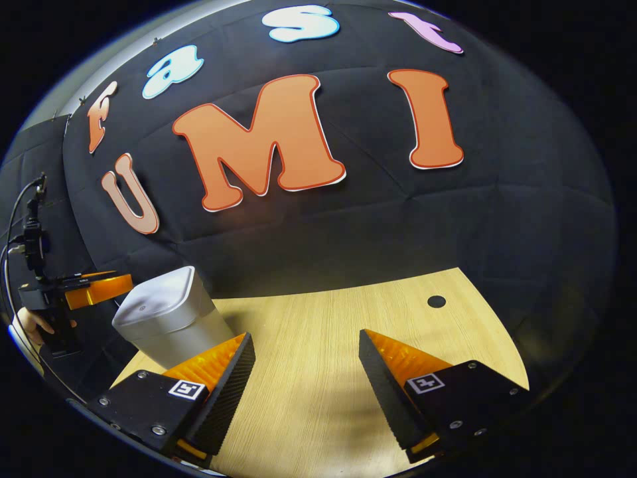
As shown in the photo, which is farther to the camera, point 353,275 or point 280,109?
point 353,275

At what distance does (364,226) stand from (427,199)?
7.06 inches

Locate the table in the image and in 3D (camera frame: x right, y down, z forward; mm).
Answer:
(338,345), at (54, 285, 450)

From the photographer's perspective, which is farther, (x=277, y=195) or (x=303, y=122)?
(x=277, y=195)

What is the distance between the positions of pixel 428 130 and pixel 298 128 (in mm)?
285

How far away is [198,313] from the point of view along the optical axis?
30.9 centimetres

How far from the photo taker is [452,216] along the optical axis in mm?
489

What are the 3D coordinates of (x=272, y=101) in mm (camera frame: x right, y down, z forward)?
(-85, -324, 347)

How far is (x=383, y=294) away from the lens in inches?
23.57

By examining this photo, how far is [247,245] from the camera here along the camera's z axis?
0.56m

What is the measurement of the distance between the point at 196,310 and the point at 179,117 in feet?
1.64

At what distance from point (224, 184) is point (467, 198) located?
24.23 inches

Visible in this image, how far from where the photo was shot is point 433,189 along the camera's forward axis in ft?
1.48

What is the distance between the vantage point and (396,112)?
35.6 cm

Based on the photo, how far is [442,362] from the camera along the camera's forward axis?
8.3 centimetres

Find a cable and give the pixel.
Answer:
[10,228]

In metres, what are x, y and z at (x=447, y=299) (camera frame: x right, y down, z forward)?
(0.367, 0.184, 0.499)

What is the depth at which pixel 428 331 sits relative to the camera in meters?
0.42
